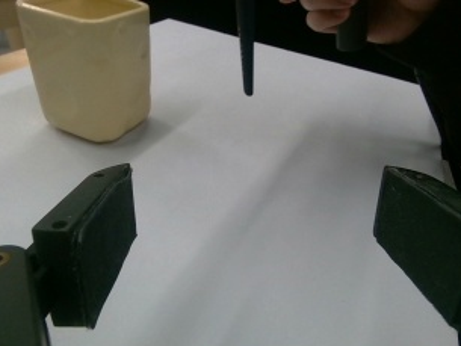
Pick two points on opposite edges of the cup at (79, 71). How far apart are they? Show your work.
Actual size: about 9.8 cm
Edge pixels: (32, 71), (150, 71)
Size in the image = 150 - 32 = 118 px
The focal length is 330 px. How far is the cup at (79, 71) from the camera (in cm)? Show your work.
Depth = focal length * actual size / size in the image = 330 * 9.8 / 118 = 27.4 cm
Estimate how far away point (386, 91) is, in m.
0.475
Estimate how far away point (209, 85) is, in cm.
42.8
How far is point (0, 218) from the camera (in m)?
0.231
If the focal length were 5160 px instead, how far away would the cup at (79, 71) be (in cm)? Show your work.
Depth = focal length * actual size / size in the image = 5160 * 9.8 / 118 = 428.5 cm
